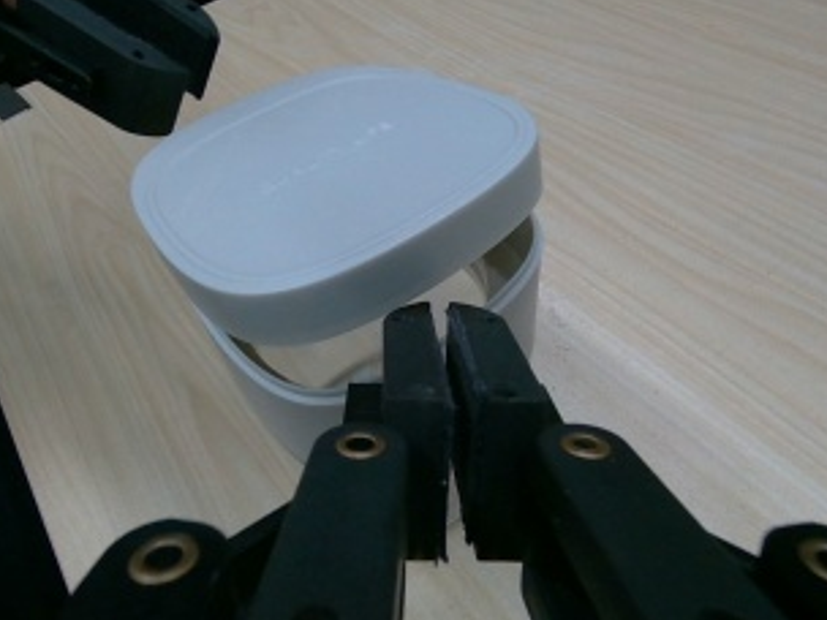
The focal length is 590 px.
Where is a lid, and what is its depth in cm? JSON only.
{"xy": [338, 194], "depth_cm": 9.6}
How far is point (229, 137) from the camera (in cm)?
13.7
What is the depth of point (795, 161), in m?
0.273
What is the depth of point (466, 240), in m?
0.091
